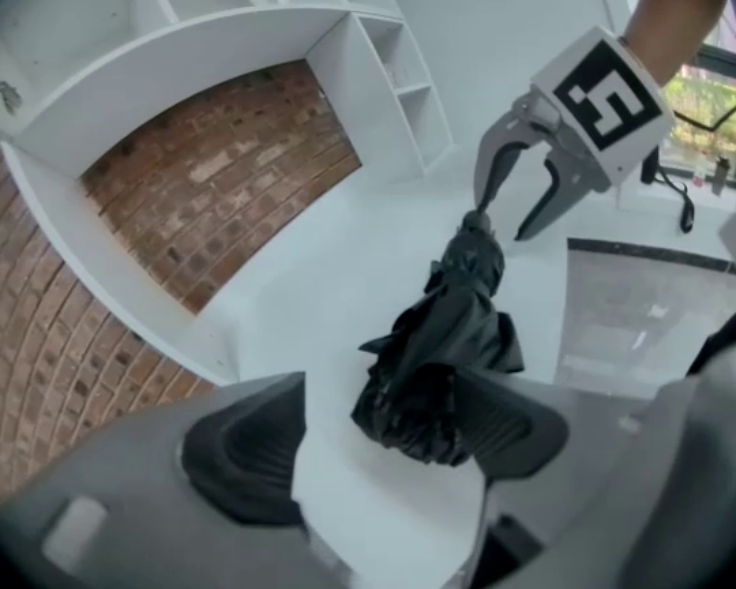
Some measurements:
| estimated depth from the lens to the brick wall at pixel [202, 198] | 17.7in |
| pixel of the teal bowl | No teal bowl in this image |
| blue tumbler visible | No |
